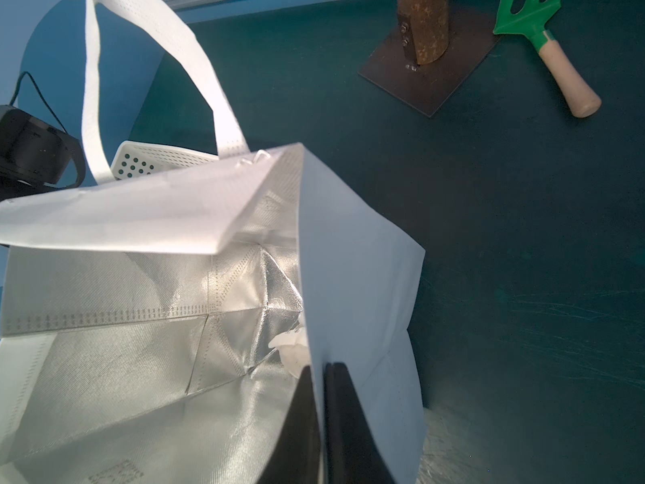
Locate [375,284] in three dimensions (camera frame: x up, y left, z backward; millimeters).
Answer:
(-22, -30, -161)

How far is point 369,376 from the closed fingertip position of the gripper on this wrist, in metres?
0.08

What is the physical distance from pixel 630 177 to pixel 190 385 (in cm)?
48.3

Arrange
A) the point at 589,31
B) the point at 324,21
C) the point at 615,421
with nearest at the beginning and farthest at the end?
the point at 615,421
the point at 589,31
the point at 324,21

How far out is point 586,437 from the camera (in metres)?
0.25

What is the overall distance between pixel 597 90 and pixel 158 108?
76.9cm

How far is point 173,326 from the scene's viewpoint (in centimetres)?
27.7

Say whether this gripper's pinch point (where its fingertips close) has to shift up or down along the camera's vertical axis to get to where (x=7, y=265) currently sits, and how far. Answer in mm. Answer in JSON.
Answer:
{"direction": "up", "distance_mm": 33}

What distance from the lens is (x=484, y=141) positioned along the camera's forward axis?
32.6 cm

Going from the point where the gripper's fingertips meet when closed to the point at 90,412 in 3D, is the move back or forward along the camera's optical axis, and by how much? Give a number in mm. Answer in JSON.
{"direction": "forward", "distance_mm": 115}

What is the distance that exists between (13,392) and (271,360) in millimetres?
220

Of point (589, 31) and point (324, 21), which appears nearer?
point (589, 31)

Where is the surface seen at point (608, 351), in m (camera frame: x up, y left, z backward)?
(-0.089, -0.251, -0.251)

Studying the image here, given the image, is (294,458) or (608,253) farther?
(608,253)

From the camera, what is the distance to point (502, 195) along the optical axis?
0.31 meters

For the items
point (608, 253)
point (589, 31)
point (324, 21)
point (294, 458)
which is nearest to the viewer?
point (294, 458)

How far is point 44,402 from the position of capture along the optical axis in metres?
0.19

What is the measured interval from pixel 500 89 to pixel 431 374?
1.058 ft

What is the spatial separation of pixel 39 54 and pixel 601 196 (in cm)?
92.2

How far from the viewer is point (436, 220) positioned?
1.075ft

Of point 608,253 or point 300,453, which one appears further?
point 608,253

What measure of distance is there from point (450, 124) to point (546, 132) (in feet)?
0.33

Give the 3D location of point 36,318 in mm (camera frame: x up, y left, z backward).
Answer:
(-48, 193, -178)

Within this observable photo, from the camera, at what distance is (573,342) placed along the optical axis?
261 millimetres

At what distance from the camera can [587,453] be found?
0.799 ft

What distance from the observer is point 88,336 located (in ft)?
0.69

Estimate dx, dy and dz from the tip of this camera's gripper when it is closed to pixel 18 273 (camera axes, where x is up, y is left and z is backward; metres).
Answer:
(0.028, 0.196, -0.070)
